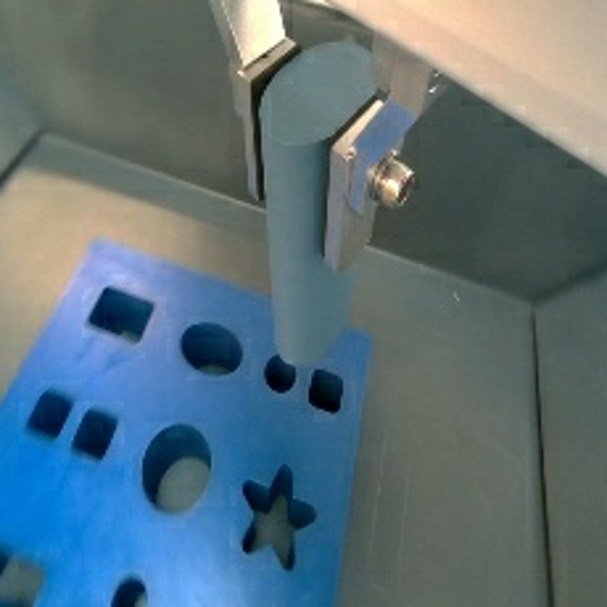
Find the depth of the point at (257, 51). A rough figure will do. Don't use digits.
twelve centimetres

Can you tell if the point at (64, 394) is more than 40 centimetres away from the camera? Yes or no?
no

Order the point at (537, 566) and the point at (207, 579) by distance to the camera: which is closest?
the point at (207, 579)

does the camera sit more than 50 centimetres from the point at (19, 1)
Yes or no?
no

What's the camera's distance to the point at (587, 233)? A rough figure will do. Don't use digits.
thirty-five centimetres

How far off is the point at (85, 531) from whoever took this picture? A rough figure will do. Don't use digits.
twenty-three centimetres

